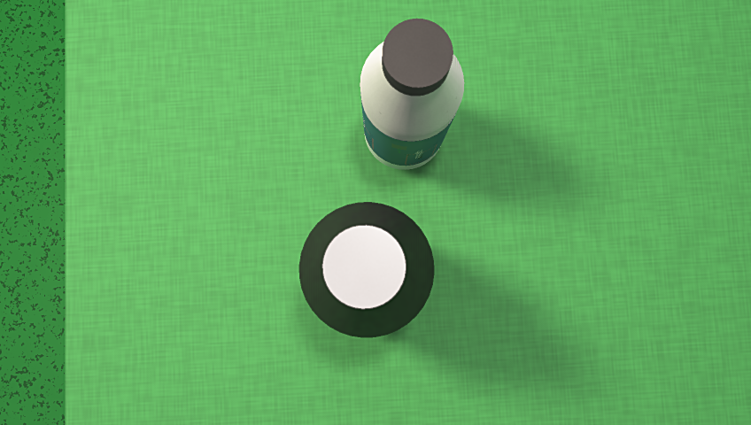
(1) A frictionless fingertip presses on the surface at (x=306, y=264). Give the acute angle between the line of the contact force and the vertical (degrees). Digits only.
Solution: 63
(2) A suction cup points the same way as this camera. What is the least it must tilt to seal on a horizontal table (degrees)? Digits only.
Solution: 6
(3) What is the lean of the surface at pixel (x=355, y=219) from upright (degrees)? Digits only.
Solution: 27
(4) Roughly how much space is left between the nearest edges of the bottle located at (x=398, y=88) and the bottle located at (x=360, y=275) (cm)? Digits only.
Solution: 3.7
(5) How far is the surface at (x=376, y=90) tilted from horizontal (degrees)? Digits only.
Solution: 66
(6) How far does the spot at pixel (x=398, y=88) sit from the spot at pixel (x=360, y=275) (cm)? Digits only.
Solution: 9.1
